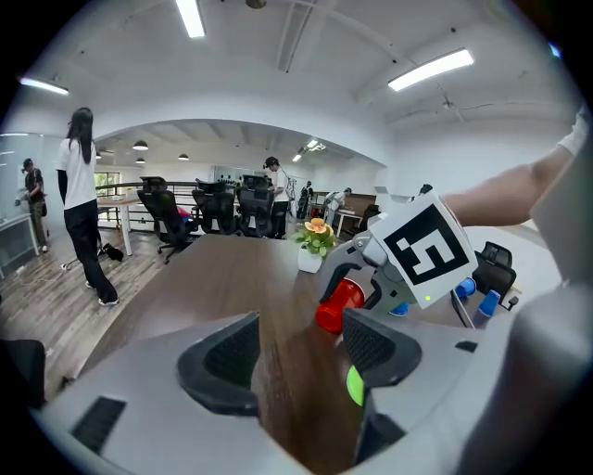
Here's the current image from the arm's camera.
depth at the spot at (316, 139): 2.32 meters
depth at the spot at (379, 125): 2.31 meters
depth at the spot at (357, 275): 0.42 meters
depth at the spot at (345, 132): 2.25 meters
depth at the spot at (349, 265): 0.18 meters
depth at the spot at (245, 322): 0.07 meters
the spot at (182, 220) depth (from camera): 1.35 meters
